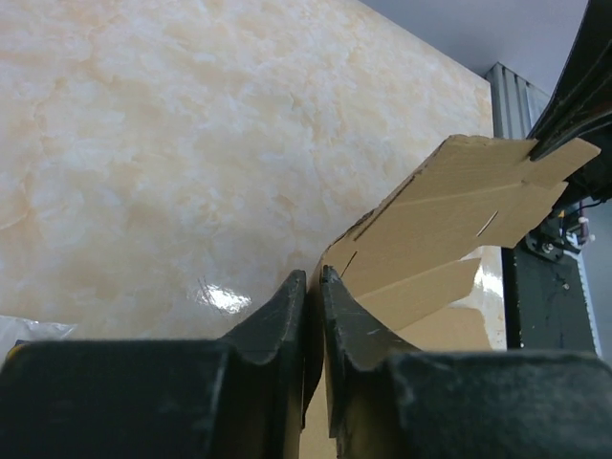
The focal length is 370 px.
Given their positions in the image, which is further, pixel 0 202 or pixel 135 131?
pixel 135 131

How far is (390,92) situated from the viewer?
51.7 centimetres

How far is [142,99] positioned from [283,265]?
20.3 centimetres

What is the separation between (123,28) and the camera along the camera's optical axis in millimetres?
373

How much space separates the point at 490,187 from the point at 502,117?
450 mm

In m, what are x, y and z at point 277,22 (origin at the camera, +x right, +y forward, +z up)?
(-0.043, 0.482, 0.270)

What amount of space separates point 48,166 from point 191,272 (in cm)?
13.5

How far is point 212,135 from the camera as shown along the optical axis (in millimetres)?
360

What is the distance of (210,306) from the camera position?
28.8cm

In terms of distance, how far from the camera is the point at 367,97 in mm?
489

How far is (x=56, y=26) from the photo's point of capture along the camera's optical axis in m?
0.342

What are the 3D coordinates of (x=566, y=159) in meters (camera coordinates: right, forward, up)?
(0.184, 0.265, 0.051)

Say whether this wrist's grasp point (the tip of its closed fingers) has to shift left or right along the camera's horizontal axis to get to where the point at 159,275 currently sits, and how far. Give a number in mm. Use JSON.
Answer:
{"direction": "left", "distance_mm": 116}

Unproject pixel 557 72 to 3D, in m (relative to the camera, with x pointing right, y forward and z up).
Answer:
(0.458, 0.684, 0.292)

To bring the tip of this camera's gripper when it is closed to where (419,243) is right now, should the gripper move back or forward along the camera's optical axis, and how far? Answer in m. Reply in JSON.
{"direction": "forward", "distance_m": 0.102}

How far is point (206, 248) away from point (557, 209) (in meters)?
0.460

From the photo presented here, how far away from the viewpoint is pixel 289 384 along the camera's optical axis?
0.236ft

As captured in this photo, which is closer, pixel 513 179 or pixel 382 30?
pixel 513 179

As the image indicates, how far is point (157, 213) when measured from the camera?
0.303 m

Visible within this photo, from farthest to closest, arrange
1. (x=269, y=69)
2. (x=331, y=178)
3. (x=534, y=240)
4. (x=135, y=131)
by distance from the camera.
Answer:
(x=534, y=240) > (x=269, y=69) > (x=331, y=178) > (x=135, y=131)

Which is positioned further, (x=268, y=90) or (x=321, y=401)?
(x=268, y=90)

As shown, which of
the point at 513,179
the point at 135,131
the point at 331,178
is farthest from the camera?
the point at 331,178

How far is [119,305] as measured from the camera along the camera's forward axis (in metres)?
0.262

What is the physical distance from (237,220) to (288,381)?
270mm

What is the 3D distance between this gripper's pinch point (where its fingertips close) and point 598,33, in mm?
161

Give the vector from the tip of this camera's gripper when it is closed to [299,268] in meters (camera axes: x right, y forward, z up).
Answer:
(-0.011, 0.186, -0.015)

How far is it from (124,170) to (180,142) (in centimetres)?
5.8
